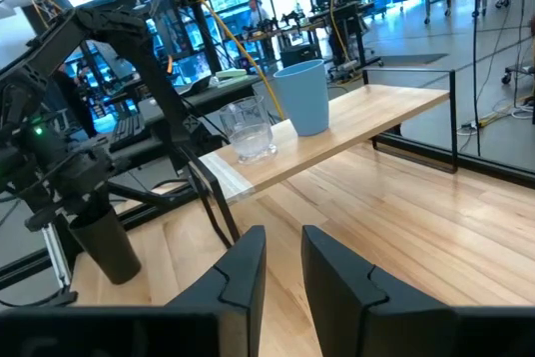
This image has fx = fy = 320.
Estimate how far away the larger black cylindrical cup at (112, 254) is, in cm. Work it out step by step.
Actual size ≈ 13.6 cm
Opposite edges: (89, 216), (128, 280)
Size in pixels = √((128 − 89)² + (280 − 216)²) = 75 px
Distance from the camera = focal length × actual size ÷ size in pixels = 320 × 13.6 ÷ 75 = 58.0 cm
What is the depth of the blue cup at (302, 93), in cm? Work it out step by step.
Actual size ≈ 11.6 cm
Opposite edges: (298, 64), (308, 135)
Size in pixels = √((308 − 298)² + (135 − 64)²) = 72 px
Distance from the camera = focal length × actual size ÷ size in pixels = 320 × 11.6 ÷ 72 = 51.6 cm
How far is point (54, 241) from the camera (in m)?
0.656
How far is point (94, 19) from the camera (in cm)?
55.1
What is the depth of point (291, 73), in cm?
47.6
